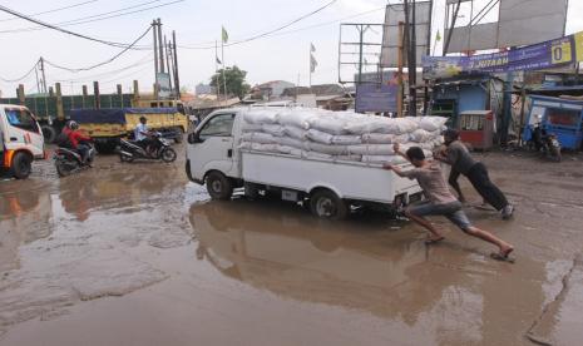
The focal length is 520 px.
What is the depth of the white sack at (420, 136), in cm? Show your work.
Edge pixels: (409, 135), (431, 135)
Actual size ~ 32.1 cm
Size in the image = 431 - 409 = 22 px
Distance = focal length * actual size / size in the image = 520 * 32.1 / 22 = 758.7 cm
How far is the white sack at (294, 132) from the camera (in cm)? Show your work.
Edge pixels: (283, 128), (306, 135)
Actual size ~ 35.3 cm
Size in the image = sqrt((306 - 283)**2 + (135 - 128)**2) = 24 px
Distance = focal length * actual size / size in the image = 520 * 35.3 / 24 = 764.8 cm
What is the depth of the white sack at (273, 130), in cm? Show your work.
Edge pixels: (262, 129), (284, 131)
Actual size ~ 34.9 cm
Size in the image = sqrt((284 - 262)**2 + (131 - 129)**2) = 22 px
Distance = focal length * actual size / size in the image = 520 * 34.9 / 22 = 824.9 cm
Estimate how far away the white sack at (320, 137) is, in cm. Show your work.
Edge pixels: (306, 133), (331, 139)
Actual size ~ 37.4 cm
Size in the image = sqrt((331 - 306)**2 + (139 - 133)**2) = 26 px
Distance = focal length * actual size / size in the image = 520 * 37.4 / 26 = 748.0 cm
